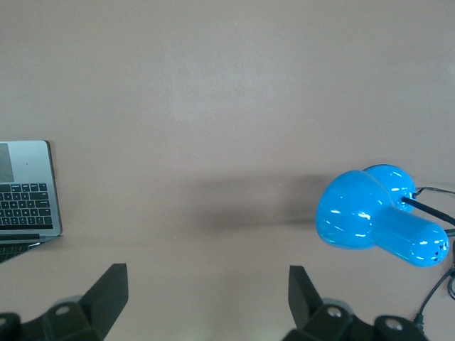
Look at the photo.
distance gripper fingertips→the lamp at pixel (376, 224)? Give it in meters. Roughly is fine.
0.26
